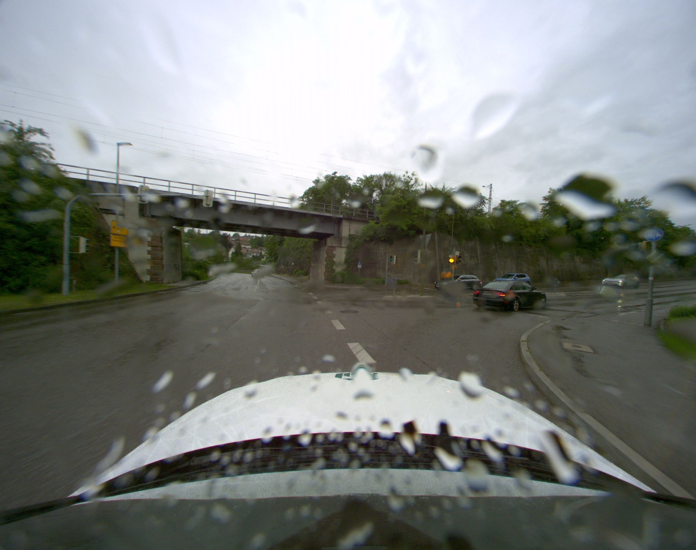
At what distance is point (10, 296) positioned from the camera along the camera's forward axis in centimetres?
1312

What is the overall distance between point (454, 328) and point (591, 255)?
4504 cm

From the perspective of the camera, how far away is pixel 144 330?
22.9 feet

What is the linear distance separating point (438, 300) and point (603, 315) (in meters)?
7.12

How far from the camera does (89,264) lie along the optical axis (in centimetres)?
1749

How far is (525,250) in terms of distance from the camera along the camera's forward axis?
33.6 metres

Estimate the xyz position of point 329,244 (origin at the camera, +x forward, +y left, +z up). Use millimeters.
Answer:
(31196, 2749, 3417)

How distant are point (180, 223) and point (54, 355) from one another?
29.6 metres

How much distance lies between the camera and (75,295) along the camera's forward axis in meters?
15.1

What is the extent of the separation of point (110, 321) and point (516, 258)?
37.6 metres

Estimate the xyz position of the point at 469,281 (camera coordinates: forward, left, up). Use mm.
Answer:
(24604, -11005, -755)

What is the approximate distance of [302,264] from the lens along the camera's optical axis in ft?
159

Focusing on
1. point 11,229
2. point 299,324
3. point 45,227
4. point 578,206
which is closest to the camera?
point 299,324

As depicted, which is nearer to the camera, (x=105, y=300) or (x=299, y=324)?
(x=299, y=324)

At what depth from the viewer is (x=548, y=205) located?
39946 mm

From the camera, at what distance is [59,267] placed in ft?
51.7

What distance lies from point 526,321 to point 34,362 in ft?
41.0

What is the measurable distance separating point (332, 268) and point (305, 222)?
6.23 metres

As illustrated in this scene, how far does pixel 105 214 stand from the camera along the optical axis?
23214mm

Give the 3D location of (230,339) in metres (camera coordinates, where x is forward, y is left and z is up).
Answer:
(6.11, 2.88, -1.53)

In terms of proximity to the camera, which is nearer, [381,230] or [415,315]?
[415,315]

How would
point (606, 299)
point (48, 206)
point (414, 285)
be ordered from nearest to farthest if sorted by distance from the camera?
1. point (48, 206)
2. point (606, 299)
3. point (414, 285)

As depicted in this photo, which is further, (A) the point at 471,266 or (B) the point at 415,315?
(A) the point at 471,266
